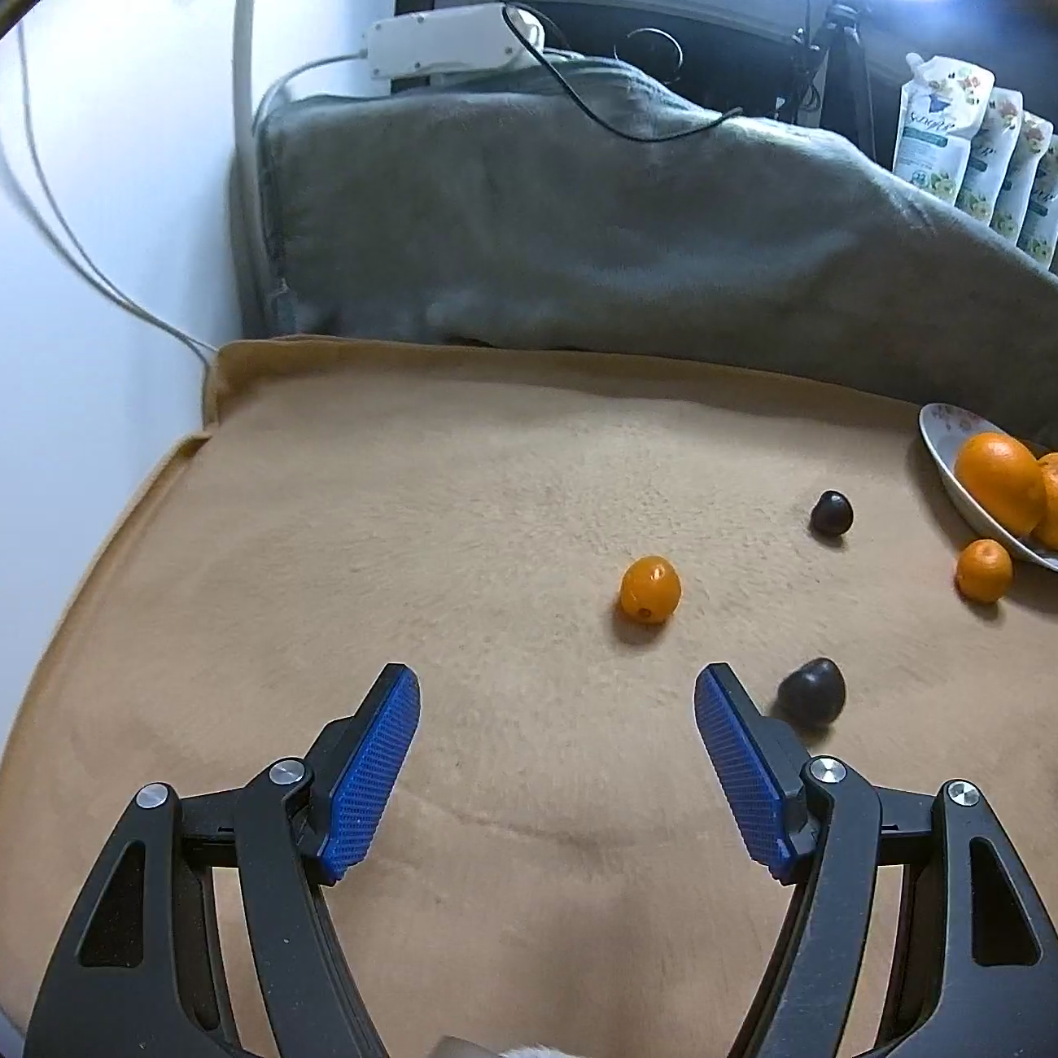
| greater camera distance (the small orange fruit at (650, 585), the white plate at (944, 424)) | the white plate |
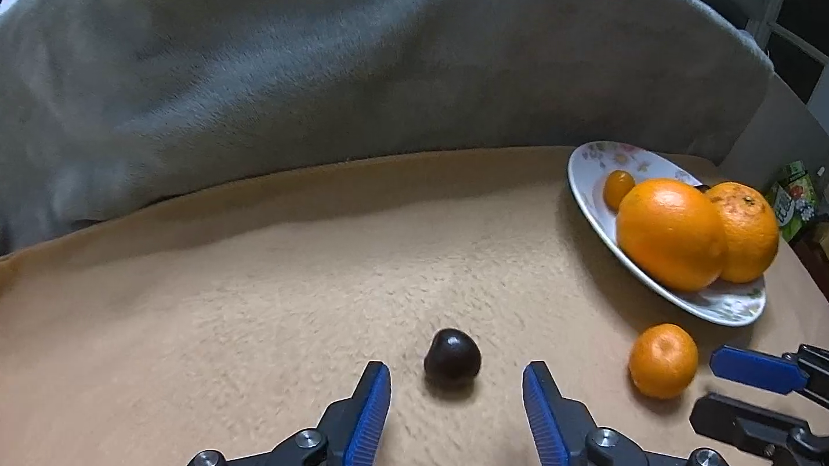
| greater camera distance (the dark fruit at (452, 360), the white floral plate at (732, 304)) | the white floral plate |
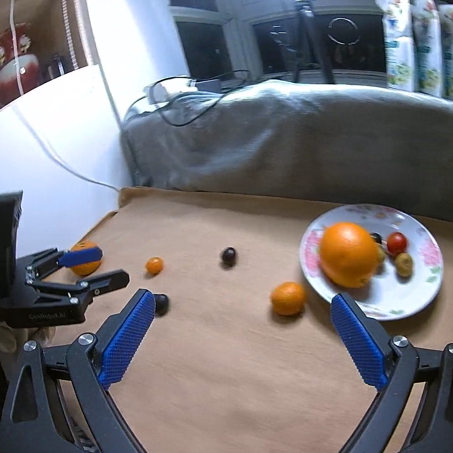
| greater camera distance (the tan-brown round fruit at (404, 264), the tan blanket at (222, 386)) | the tan-brown round fruit |
